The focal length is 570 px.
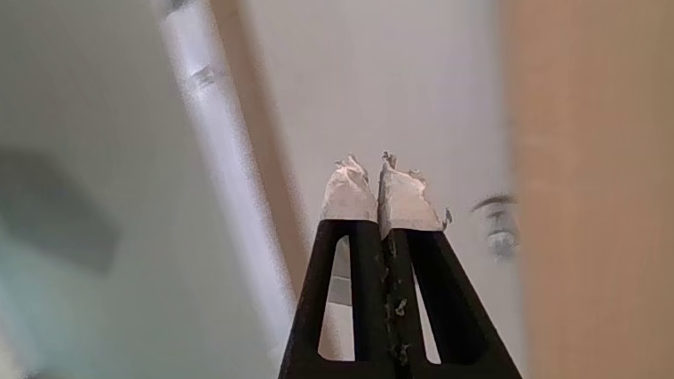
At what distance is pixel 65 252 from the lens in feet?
1.765

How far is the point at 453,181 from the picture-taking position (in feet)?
1.418

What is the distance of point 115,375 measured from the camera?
0.602m

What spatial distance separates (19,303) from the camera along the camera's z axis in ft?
2.274

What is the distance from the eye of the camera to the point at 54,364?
0.715 m

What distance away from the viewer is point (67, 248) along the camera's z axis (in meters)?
0.533
